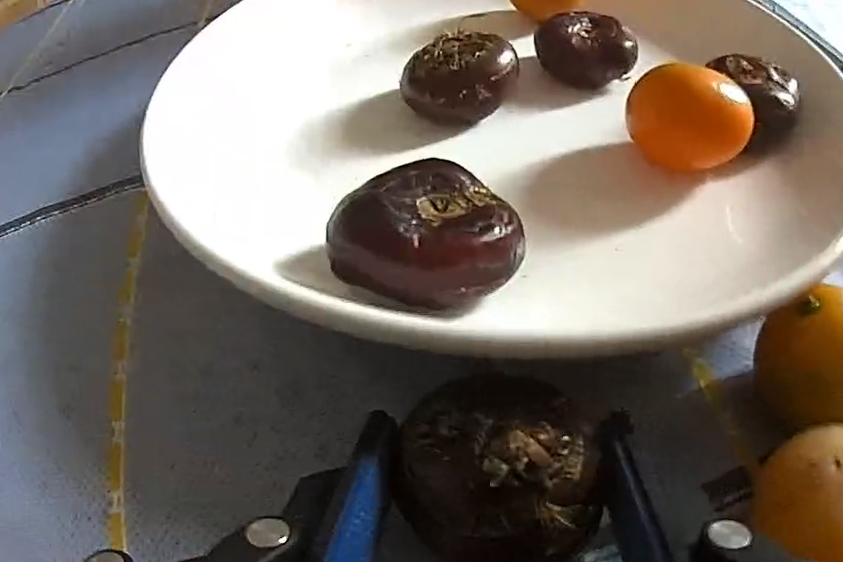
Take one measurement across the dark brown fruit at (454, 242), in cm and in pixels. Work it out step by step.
Real size ≈ 4.4 cm
Opposite edges: (342, 201), (518, 266)
Apparent size = √((518 − 342)² + (266 − 201)²) = 188 px
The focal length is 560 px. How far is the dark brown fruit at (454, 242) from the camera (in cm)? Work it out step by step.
Depth = focal length × real size / apparent size = 560 × 4.4 / 188 = 13.1 cm
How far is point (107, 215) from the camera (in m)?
0.17
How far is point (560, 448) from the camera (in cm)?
10.1
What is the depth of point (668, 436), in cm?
12.8
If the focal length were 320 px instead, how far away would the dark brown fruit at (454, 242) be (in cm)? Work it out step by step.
Depth = focal length × real size / apparent size = 320 × 4.4 / 188 = 7.5 cm
